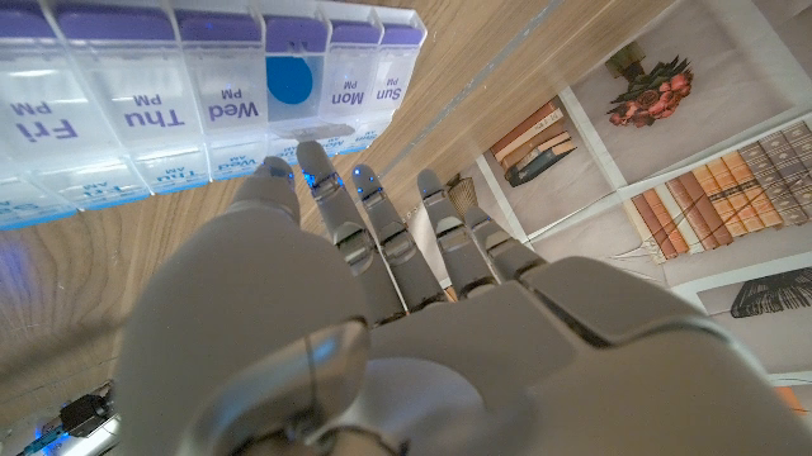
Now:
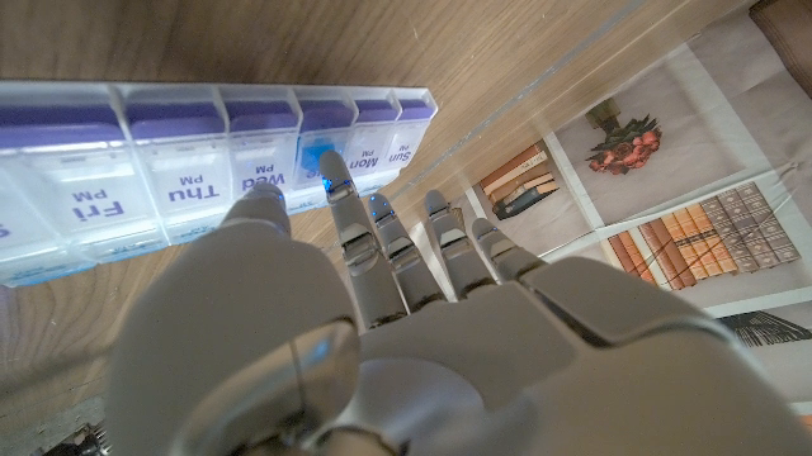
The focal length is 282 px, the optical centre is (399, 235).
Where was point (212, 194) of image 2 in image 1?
[176, 122]
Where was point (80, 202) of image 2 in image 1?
[22, 116]
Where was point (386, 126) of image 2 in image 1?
[368, 49]
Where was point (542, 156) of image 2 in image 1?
[557, 114]
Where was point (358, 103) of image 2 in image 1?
[333, 21]
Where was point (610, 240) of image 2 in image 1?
[634, 199]
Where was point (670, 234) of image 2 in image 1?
[703, 189]
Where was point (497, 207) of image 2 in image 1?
[510, 173]
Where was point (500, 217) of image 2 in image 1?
[513, 183]
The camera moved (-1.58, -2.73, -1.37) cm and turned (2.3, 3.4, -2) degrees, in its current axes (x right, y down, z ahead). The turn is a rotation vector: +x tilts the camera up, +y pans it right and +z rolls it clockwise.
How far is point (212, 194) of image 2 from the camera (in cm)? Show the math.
Match in image 1: (176, 122)
Lens distortion: small, but non-square pixels can throw off triangulation
Estimated depth: about 13.8 cm
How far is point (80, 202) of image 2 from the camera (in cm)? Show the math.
Match in image 1: (22, 116)
Lens distortion: small, but non-square pixels can throw off triangulation
Estimated depth: about 10.6 cm
